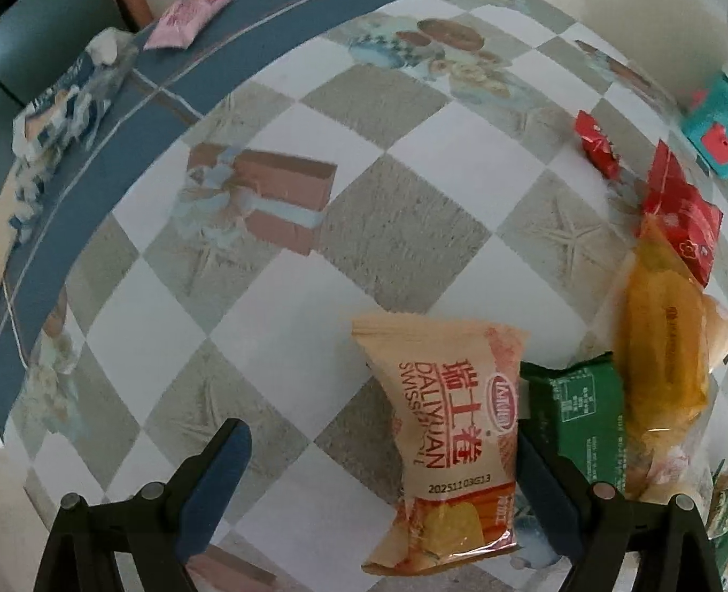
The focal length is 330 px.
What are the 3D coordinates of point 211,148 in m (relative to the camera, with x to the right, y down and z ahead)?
(-0.086, -0.086, 0.159)

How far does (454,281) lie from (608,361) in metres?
0.076

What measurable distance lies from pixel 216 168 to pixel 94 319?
0.108m

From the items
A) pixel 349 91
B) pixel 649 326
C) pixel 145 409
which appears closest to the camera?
pixel 649 326

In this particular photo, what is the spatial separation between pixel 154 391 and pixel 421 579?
154mm

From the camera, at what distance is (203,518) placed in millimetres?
64

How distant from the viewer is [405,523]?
87mm

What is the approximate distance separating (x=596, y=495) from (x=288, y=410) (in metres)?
0.115

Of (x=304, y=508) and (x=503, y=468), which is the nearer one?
(x=503, y=468)

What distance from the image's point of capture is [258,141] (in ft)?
0.519

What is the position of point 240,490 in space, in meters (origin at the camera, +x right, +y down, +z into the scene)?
(-0.056, 0.083, 0.118)

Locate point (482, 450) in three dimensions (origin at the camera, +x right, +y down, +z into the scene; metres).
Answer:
(0.036, 0.046, 0.086)

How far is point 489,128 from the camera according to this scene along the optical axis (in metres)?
0.156

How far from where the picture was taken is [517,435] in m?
0.090

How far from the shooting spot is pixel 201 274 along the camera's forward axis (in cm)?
14.2

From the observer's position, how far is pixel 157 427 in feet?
0.411

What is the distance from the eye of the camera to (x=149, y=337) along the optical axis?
0.444 feet

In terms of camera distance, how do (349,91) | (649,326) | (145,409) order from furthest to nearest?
(349,91) → (145,409) → (649,326)

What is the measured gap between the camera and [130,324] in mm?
137

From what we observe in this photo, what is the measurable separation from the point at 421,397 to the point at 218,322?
3.74 inches

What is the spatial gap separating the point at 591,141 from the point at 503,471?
17.5 cm

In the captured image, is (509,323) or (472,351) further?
(509,323)
